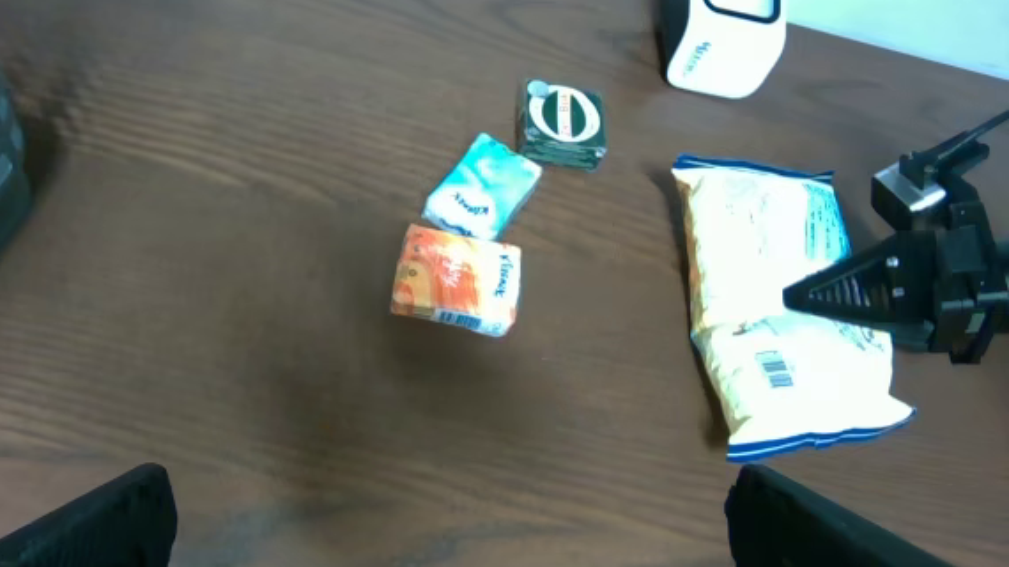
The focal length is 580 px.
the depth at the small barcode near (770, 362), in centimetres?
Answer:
35.3 cm
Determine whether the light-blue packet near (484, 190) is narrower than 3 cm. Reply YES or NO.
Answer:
NO
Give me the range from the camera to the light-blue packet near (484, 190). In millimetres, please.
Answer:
378 mm
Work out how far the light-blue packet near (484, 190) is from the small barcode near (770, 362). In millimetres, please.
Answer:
209 mm
